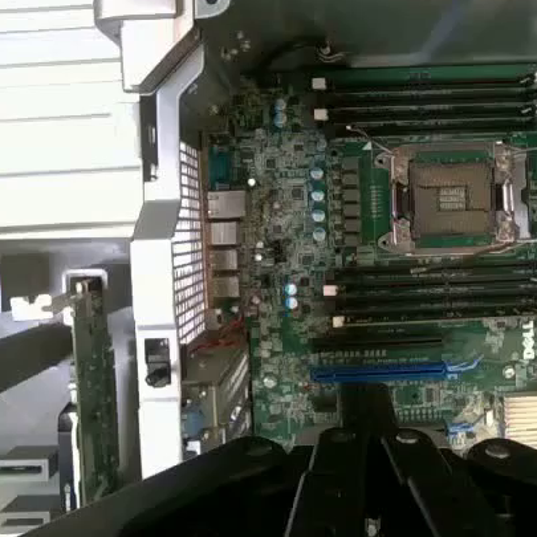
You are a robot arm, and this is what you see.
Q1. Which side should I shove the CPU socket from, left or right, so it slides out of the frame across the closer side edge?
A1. Left

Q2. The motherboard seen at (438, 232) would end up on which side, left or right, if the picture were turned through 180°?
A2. Left

